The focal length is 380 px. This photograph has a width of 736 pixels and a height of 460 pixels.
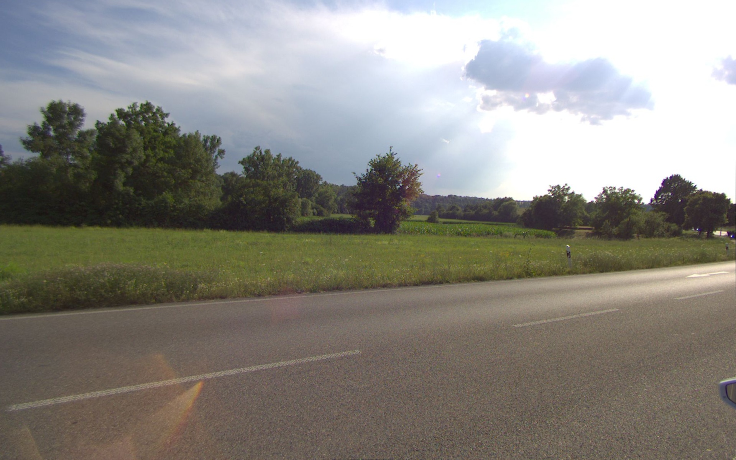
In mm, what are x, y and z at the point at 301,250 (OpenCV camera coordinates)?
(-2830, 673, 15424)

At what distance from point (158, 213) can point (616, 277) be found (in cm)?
3661

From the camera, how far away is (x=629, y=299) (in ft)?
27.9

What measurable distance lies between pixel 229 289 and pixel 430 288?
15.4 feet

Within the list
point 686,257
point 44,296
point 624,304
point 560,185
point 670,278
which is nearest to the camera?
point 44,296

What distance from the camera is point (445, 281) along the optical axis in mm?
10468

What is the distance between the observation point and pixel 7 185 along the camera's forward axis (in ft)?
107

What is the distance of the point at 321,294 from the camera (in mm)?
7979

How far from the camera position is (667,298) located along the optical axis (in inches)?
345

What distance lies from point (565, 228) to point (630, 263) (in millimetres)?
65022

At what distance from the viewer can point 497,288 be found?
376 inches

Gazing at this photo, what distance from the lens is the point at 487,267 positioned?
12.3 metres

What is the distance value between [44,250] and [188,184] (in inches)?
1071

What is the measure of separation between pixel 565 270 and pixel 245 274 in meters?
11.6

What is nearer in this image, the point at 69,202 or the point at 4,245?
the point at 4,245

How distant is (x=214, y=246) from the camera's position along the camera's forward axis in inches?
620

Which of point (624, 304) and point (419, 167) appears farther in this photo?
point (419, 167)

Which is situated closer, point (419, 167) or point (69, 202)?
point (69, 202)

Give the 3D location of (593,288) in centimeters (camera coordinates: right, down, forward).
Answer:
(590, 142, 1001)

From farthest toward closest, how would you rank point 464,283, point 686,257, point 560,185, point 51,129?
point 560,185
point 51,129
point 686,257
point 464,283

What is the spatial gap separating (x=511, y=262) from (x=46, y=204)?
126 ft

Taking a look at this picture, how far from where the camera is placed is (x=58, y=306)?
6345 mm

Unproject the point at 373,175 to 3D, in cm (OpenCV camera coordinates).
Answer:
(29, -601, 4139)
